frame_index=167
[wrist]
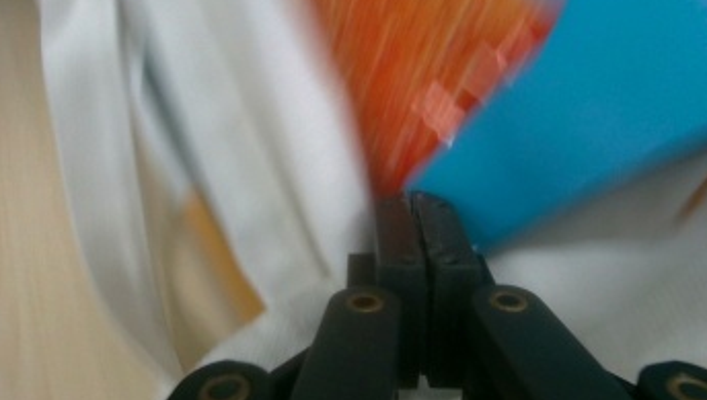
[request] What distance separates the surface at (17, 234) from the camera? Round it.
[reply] 18 centimetres.
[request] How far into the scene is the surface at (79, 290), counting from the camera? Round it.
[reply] 18 centimetres.
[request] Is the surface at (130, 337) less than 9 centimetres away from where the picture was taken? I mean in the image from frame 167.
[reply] No.
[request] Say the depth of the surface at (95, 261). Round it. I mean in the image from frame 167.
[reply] 18 centimetres.
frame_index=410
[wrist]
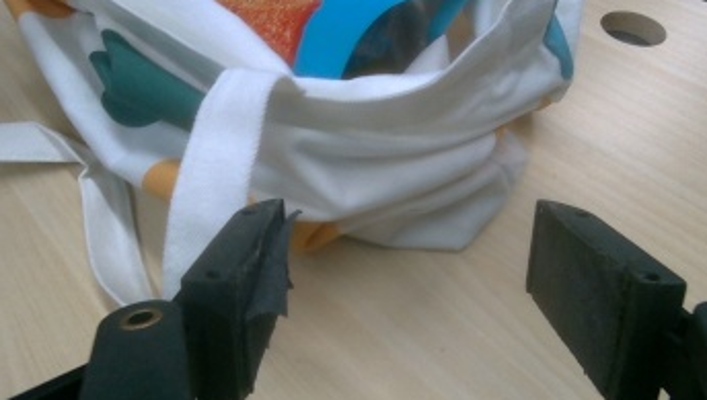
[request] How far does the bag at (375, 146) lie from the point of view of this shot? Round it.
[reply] 17 centimetres.
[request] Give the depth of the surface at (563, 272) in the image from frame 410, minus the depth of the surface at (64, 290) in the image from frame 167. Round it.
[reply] -9 centimetres.
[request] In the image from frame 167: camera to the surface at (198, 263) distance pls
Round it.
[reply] 16 centimetres.
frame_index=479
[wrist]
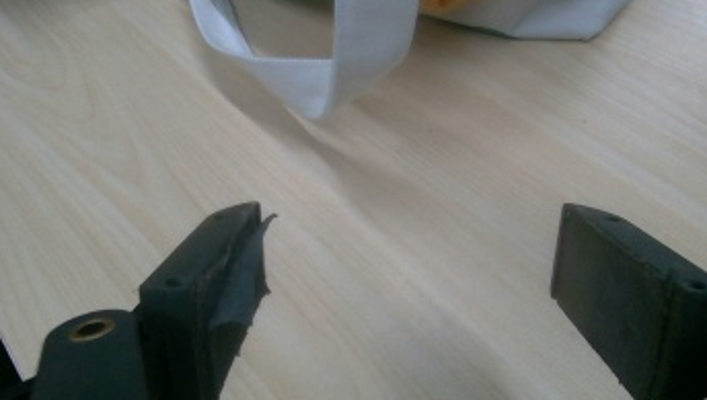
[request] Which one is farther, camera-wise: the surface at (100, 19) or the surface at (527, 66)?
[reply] The surface at (100, 19).
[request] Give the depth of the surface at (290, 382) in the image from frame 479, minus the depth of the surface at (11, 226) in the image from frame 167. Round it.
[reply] -5 centimetres.
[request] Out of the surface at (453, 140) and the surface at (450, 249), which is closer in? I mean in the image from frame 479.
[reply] The surface at (450, 249).
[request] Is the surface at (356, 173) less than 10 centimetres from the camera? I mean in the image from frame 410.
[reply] No.
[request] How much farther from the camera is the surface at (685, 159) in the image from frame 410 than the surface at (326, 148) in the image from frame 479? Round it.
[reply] 8 centimetres.
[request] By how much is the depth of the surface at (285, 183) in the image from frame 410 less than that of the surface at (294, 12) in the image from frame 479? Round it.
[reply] 6 centimetres.
